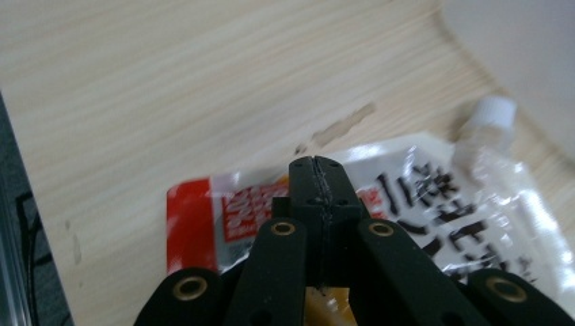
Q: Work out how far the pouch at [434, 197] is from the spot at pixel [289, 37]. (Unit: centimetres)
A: Approximately 11.9 centimetres.
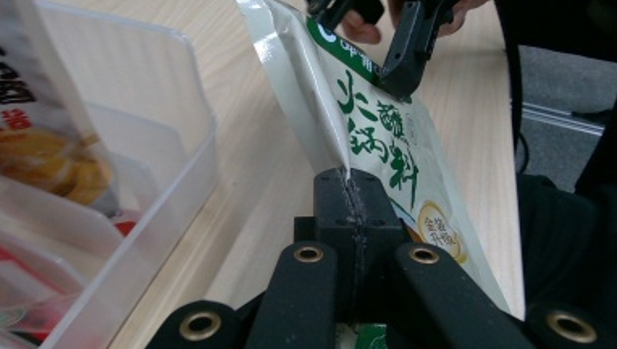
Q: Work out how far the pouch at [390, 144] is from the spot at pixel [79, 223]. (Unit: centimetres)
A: Approximately 13.9 centimetres.
